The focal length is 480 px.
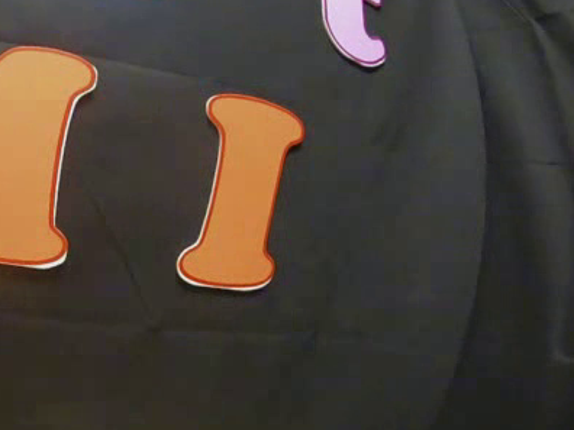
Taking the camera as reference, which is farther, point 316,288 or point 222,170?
point 316,288

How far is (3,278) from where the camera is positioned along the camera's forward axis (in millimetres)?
467

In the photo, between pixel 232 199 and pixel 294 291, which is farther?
pixel 294 291

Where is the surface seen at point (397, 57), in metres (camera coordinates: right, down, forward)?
(0.263, -0.346, 0.888)

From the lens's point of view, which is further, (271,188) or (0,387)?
(271,188)

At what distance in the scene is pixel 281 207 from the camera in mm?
702

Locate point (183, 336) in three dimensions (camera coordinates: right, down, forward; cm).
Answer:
(-13.8, 19.2, 61.7)

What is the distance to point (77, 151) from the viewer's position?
1.695 ft

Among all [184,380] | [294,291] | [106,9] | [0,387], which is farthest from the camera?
[294,291]

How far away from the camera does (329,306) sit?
2.536 ft

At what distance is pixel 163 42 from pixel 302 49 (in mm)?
248

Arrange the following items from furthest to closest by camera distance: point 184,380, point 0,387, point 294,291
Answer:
1. point 294,291
2. point 184,380
3. point 0,387

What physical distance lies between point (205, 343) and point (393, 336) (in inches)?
16.39

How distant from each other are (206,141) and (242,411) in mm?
476

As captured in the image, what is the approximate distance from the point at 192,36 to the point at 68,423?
649 mm

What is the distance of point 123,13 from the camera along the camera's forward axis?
1.826ft

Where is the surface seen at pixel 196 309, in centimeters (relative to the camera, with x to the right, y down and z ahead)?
(-12.3, 14.7, 62.5)

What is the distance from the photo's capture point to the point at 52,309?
50.6 cm

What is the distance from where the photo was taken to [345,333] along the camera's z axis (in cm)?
80.2

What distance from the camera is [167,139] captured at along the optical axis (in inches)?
23.19

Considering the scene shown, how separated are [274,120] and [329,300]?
331 mm

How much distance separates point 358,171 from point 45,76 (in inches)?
20.61

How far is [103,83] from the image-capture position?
1.762 feet
